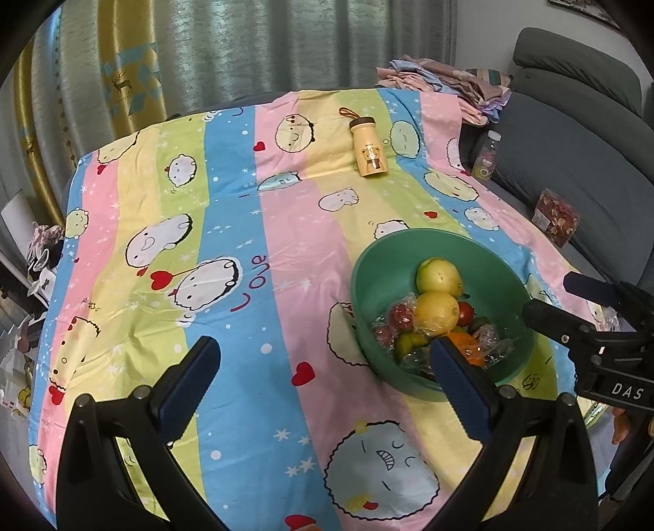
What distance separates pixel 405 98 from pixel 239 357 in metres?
0.72

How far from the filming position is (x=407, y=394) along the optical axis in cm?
20.2

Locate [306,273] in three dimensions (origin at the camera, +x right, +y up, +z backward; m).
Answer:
(-0.028, -0.008, -0.321)

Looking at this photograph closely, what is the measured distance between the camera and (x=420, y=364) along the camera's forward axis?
216 millimetres

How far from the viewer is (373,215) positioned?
43.9cm

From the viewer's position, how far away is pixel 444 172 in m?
0.63

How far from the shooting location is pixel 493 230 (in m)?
0.43

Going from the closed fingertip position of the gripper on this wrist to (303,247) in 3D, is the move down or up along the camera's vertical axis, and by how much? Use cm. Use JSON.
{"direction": "up", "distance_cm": 6.3}

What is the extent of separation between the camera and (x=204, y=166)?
49.8cm

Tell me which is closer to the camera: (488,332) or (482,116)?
(488,332)

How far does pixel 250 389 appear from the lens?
0.780 ft

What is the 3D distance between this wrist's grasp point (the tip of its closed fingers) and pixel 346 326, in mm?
130

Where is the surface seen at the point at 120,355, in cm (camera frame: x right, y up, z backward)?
(-26.0, -11.1, -21.9)

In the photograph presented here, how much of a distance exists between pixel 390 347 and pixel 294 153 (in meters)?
0.47

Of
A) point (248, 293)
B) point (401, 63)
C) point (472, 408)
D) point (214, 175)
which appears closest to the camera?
point (472, 408)

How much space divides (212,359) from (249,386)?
0.567 ft

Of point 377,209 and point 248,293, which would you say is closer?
point 248,293

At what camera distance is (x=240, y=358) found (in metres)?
0.26

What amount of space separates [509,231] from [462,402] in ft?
1.71

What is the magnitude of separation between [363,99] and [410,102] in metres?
0.14

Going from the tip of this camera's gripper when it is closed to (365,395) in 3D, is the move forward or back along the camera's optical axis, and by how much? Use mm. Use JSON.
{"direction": "forward", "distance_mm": 77}

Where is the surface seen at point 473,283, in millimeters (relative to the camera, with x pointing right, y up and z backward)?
(194, -23, -296)

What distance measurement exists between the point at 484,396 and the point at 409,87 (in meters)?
0.80

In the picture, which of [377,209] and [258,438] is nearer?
[258,438]

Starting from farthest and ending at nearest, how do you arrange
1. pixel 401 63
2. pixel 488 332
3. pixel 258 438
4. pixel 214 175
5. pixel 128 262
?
1. pixel 401 63
2. pixel 214 175
3. pixel 128 262
4. pixel 488 332
5. pixel 258 438

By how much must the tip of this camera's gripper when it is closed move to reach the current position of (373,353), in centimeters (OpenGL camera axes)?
(3.8, -3.6, -6.5)

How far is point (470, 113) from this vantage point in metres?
0.53
